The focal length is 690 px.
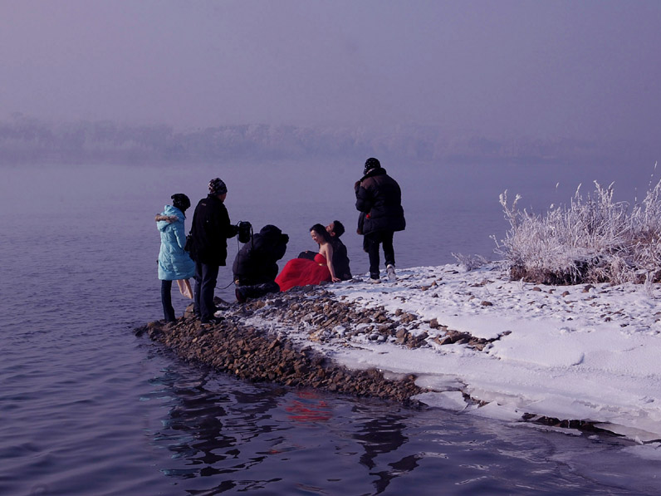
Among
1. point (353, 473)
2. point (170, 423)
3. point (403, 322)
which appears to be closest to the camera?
point (353, 473)

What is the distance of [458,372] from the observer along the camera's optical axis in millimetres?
7521

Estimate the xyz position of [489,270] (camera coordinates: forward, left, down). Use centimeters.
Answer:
(1165, -267, 38)

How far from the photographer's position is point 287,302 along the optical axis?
10.9m

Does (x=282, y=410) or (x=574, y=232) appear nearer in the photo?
(x=282, y=410)

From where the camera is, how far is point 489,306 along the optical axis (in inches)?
357

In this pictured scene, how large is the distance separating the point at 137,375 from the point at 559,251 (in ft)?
20.1

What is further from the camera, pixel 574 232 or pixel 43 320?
pixel 43 320

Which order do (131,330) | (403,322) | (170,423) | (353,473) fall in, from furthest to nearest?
(131,330)
(403,322)
(170,423)
(353,473)

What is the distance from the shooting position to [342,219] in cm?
5061

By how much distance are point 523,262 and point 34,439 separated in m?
7.28

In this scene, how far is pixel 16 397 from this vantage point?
317 inches

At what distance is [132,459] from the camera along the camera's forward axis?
5.92 meters

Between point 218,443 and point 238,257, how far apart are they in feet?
18.7

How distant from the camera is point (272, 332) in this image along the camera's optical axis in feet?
32.4

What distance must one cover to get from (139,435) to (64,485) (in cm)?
134

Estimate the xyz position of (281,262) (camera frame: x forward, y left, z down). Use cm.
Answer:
(2310, 166, 50)

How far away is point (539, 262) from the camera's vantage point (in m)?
10.1

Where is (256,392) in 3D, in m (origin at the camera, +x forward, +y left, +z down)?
(8.13, 0.88, 1.71)

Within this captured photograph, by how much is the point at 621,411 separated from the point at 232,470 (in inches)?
139

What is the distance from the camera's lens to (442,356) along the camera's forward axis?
7.93 metres

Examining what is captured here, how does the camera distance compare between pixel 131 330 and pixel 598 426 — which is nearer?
pixel 598 426

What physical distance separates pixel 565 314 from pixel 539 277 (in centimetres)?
174
